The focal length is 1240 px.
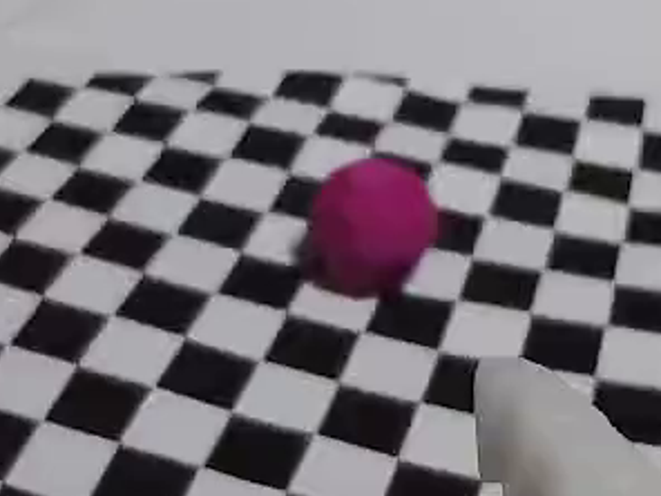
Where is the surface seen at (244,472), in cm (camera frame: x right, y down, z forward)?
(-1.9, 5.0, 27.0)

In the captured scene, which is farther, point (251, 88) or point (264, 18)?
point (264, 18)

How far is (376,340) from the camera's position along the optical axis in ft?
1.015

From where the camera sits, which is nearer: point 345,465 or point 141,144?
point 345,465

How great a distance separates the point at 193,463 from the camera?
0.888ft

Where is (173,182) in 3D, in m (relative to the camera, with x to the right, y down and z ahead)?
(-0.046, -0.019, 0.361)

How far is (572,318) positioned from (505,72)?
0.129 metres

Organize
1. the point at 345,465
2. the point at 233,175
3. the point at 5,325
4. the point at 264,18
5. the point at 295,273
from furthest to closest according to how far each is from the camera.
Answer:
the point at 264,18 → the point at 233,175 → the point at 295,273 → the point at 5,325 → the point at 345,465

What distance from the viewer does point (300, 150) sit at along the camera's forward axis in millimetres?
376

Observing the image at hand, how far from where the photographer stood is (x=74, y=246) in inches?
13.05

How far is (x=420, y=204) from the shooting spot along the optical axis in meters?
0.313

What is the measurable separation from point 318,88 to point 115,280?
0.117 m

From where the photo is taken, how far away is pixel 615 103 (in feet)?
1.317

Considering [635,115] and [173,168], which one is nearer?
[173,168]

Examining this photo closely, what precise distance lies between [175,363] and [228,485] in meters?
0.042

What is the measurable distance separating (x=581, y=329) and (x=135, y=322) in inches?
4.51

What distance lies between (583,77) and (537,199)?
0.077 meters

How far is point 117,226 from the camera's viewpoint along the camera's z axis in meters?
0.341

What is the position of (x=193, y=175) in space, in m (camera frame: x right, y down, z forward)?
(-0.041, -0.021, 0.363)

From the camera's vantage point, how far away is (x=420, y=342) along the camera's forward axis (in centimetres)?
30.9

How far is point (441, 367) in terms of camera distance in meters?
0.302

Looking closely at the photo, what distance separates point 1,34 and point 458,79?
166 mm

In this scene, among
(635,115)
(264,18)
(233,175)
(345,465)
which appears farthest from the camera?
(264,18)
